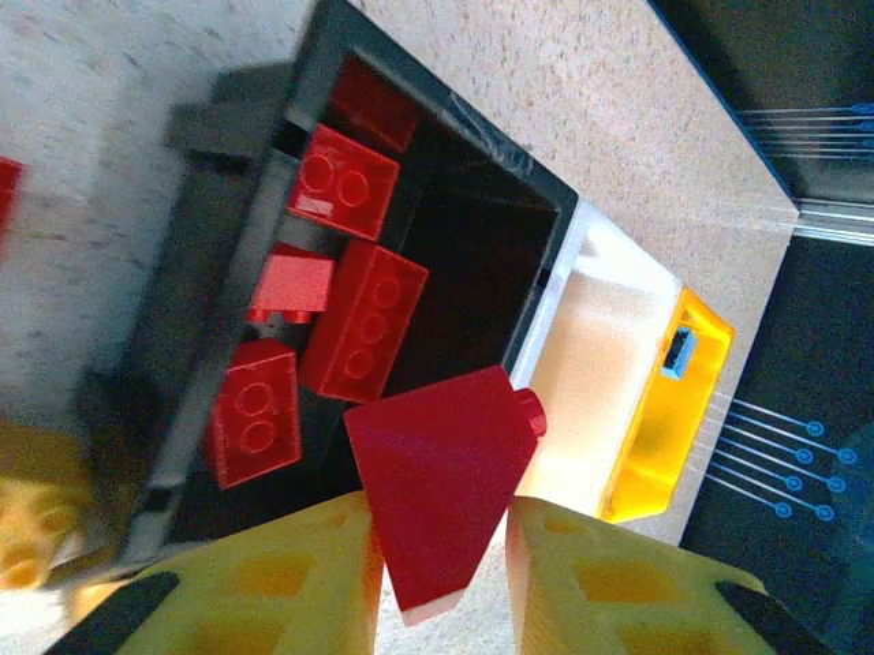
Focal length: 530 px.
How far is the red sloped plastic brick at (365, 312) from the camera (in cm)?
21.9
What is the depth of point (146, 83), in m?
0.165
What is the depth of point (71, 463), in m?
0.161
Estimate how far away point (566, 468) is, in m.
0.305
